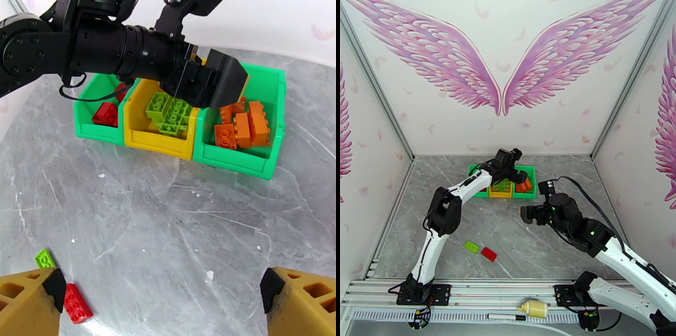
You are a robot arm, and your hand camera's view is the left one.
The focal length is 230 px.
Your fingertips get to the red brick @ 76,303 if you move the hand 130 mm to the left, 230 mm down and 107 mm forward.
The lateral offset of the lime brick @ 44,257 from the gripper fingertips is 208 mm to the left.
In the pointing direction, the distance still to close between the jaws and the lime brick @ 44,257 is 183 mm.
